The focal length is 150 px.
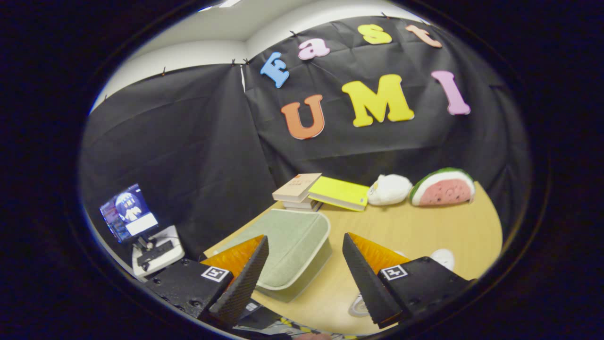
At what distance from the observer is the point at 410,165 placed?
26.96 inches

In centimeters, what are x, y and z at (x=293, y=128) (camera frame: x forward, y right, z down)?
(98.8, -8.6, -34.8)

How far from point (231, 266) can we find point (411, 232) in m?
0.47

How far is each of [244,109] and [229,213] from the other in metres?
0.91

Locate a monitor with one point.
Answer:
[128, 213]

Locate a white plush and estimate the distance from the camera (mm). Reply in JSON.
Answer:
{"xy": [389, 189], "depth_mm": 526}

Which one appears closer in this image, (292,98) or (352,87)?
(352,87)

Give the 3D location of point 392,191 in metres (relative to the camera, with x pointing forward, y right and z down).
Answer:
(0.519, 0.333, 0.082)

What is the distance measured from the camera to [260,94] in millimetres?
993

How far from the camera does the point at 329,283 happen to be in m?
0.27

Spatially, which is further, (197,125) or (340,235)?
(197,125)

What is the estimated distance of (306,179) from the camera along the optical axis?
0.75 metres

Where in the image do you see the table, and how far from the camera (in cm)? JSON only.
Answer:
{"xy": [424, 226], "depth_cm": 33.6}

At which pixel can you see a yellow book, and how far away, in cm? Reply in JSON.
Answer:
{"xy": [339, 192], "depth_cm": 61.9}

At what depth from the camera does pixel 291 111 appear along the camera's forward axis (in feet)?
3.10

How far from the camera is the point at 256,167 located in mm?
1095

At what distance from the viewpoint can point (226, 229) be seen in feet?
2.93

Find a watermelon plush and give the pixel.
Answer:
(443, 186)

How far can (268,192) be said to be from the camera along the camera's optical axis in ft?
3.73

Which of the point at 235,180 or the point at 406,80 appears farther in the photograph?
the point at 235,180

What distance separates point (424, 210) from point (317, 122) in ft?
2.58

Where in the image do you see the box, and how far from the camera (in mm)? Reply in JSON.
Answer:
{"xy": [288, 246], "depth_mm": 285}

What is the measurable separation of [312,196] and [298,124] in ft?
1.91
